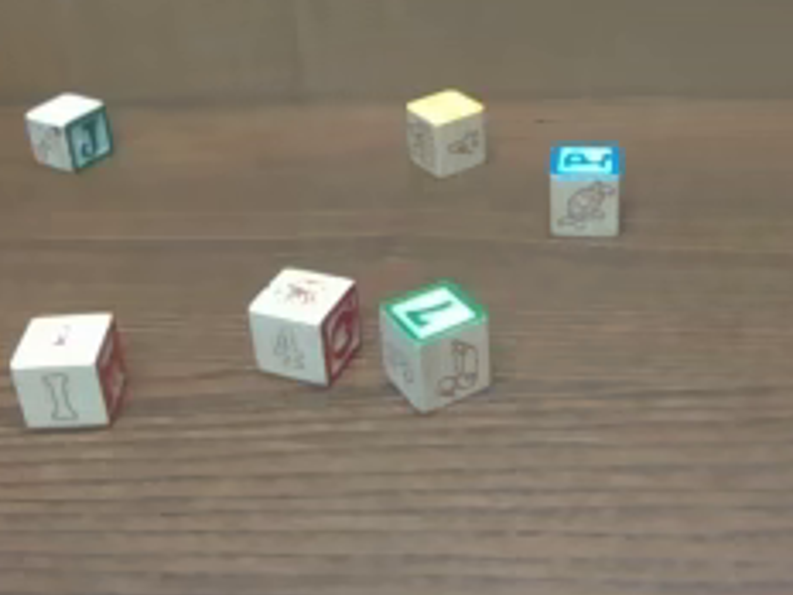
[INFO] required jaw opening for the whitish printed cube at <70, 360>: 3.9 cm.
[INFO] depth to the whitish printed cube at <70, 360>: 38.9 cm.
